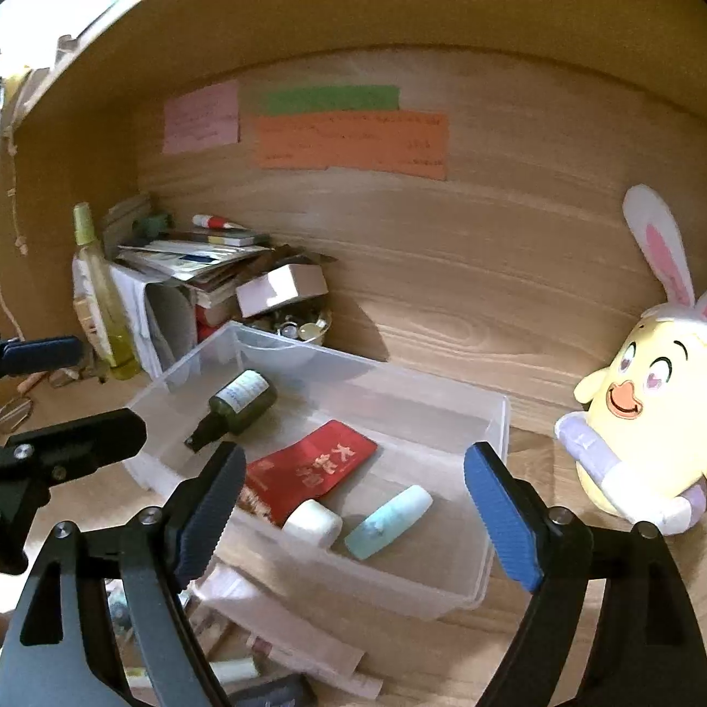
### Does the dark bottle located at (236,406) have a width larger than 50 millimetres? Return a boolean.
False

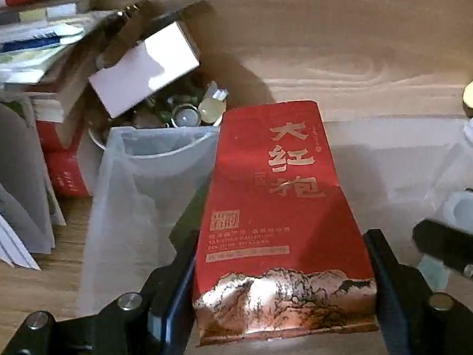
### Does the red packet located at (282,256) have a width larger than 100 millimetres? Return a boolean.
False

